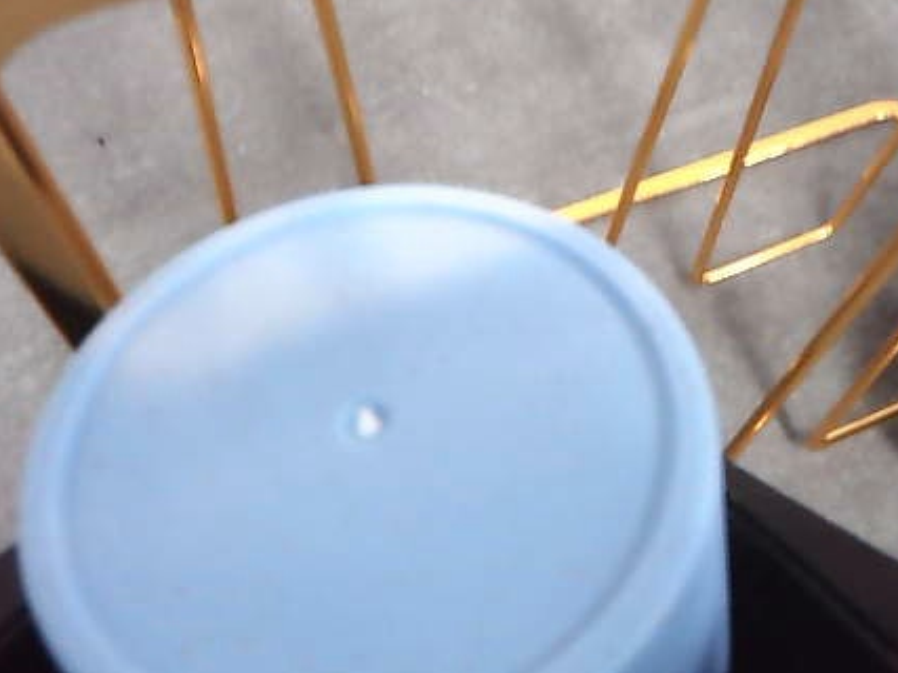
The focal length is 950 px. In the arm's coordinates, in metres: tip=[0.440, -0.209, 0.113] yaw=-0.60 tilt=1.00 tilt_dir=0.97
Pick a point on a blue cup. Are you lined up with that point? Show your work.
Blue cup: pixel (377, 505)
Where the gripper would land if it went straight down: (431, 477)
Offset right in the picture ≈ -0.004 m
Offset up in the picture ≈ -0.026 m
Picture right, in the arm's axes = (cos(yaw), sin(yaw)) = (cos(-0.60), sin(-0.60)) = (0.825, -0.565)
Picture up, in the arm's axes = (-sin(yaw), cos(yaw)) = (0.565, 0.825)
Move = offset right × picture right + offset up × picture up = -0.004 × (0.825, -0.565) + (-0.026) × (0.565, 0.825) = (-0.018, -0.019) m
New position = tip + move = (0.440, -0.209) + (-0.018, -0.019) = (0.422, -0.228) m
Length of the move = √((-0.018)² + (-0.019)²) = 0.026 m
Lined up (within 0.02 m)? 0.026 ≥ 0.02, so no
